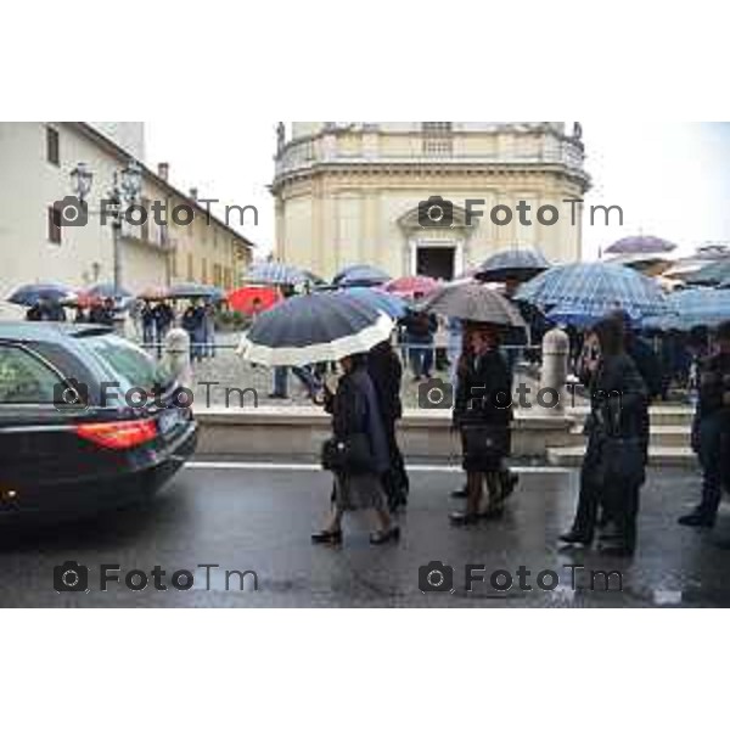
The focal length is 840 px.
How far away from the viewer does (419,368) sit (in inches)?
366

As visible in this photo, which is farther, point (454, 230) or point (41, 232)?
point (454, 230)

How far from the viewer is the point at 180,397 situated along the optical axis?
613cm

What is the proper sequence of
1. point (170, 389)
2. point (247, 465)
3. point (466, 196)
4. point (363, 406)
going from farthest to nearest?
point (466, 196) > point (247, 465) > point (170, 389) > point (363, 406)

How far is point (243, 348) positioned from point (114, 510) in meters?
1.64

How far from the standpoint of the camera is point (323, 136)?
20953 millimetres

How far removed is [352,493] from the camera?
5.11 meters

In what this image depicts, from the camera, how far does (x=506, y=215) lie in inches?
783

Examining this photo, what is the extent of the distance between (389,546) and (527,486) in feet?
6.45

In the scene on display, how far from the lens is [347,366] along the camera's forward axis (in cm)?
501

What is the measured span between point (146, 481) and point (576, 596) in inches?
103

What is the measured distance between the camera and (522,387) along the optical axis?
8555 millimetres

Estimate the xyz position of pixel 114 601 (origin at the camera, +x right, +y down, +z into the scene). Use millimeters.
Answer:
(-1297, 1228, 4355)

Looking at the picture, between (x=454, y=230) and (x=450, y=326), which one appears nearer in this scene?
(x=450, y=326)

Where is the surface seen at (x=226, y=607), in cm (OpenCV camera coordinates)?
(-71, 125, 432)

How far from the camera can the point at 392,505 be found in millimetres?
6043

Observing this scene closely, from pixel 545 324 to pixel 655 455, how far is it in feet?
7.95

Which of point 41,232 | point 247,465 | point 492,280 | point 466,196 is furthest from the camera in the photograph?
point 466,196

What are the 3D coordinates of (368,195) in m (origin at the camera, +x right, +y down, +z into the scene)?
(0.09, -4.75, 23.50)

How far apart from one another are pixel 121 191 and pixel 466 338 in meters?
8.34

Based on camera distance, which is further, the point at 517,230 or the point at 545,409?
the point at 517,230

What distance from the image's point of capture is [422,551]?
202 inches

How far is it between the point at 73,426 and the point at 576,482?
4.06 meters
